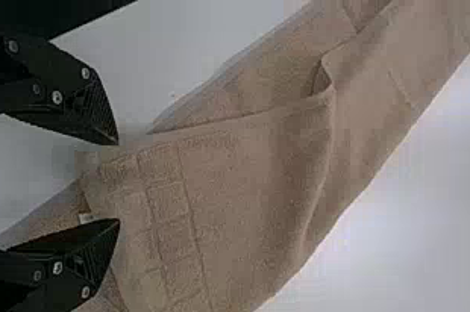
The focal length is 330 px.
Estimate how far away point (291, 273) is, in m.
0.293
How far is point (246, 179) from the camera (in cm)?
28.3
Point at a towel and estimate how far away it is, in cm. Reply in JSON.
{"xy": [228, 191], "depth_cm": 27.5}
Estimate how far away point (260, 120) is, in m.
0.288
